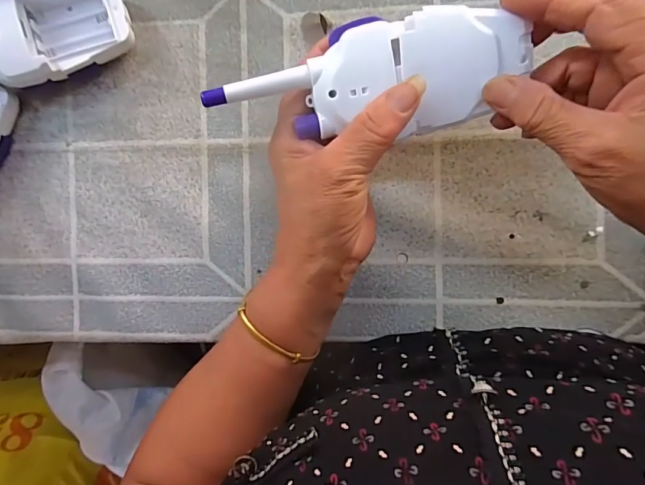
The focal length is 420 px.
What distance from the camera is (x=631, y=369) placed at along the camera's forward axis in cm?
27.4

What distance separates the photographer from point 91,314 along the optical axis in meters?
0.316

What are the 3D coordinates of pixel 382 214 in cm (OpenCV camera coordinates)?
(4.2, -2.1, 30.6)

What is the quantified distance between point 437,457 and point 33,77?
325 millimetres

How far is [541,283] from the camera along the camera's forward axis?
309mm

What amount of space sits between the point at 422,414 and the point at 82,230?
268 mm

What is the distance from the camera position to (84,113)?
299 mm

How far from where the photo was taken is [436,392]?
0.762ft

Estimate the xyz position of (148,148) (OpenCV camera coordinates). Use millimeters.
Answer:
(-131, -71, 301)

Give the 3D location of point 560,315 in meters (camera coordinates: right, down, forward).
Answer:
(0.162, 0.049, 0.309)

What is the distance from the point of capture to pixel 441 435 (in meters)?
0.204

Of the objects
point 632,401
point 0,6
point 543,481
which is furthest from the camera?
point 0,6

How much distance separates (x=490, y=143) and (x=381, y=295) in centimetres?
13.1

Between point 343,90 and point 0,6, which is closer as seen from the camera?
point 343,90

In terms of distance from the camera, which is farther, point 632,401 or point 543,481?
point 632,401

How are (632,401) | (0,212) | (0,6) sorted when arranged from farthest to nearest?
(0,212)
(0,6)
(632,401)

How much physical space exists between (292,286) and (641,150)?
0.175 meters

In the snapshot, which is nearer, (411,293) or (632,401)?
(632,401)

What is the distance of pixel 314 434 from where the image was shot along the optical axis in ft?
0.714

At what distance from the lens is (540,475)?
190 mm

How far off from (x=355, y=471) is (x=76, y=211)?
0.264 m

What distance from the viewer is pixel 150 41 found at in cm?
29.2

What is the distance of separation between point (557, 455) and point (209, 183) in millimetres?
253
